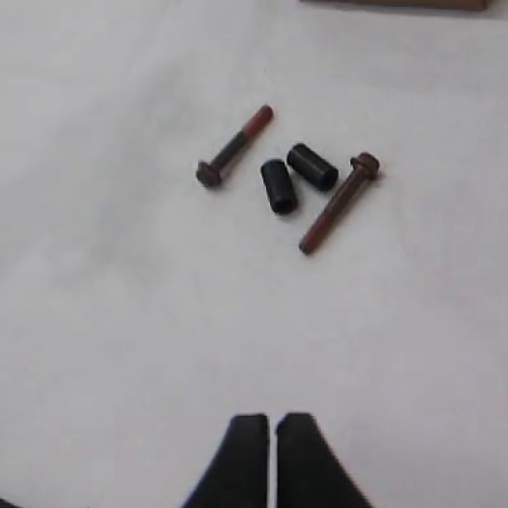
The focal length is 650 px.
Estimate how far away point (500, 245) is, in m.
0.38
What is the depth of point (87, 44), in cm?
58.0
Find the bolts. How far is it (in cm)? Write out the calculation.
Pixel: (234, 147)
Opposite edges: (201, 182), (273, 110)
Apparent span = sqrt((273 - 201)**2 + (182 - 110)**2) = 102 px
Actual span ~ 7.6 cm
Depth = focal length * actual span / apparent span = 650 * 7.6 / 102 = 48.4 cm
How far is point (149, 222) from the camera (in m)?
0.47
